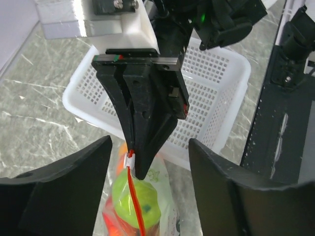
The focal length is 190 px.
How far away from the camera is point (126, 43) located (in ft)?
0.502

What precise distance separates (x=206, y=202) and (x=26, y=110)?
23.37 inches

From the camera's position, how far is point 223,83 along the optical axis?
1.525 feet

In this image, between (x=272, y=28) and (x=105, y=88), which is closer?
(x=105, y=88)

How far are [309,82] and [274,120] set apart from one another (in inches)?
5.46

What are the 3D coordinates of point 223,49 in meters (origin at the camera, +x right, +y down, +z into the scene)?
(0.144, -0.150, 0.412)

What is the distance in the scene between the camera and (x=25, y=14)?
61.5 cm

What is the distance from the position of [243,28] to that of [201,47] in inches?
2.27

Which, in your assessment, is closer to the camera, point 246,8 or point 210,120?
point 246,8

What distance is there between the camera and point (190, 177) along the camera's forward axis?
442 mm

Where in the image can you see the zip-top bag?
(162,196)

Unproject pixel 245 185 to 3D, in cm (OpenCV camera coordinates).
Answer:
(2.9, 2.2, 6.4)

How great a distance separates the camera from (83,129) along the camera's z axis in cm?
50.3

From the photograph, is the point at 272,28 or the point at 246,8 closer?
the point at 246,8

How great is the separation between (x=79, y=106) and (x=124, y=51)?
30.0 cm

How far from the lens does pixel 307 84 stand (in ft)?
1.563

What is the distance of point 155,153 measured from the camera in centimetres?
21.6

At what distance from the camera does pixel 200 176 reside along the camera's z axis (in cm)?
11.2
